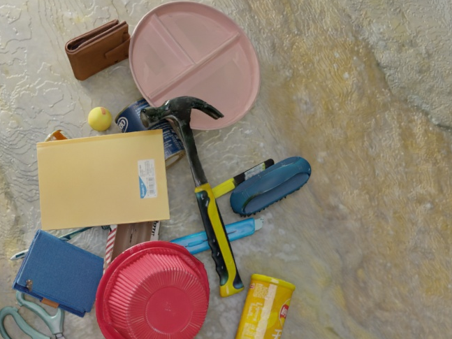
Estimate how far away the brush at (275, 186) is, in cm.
103.0
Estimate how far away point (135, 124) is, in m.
1.011
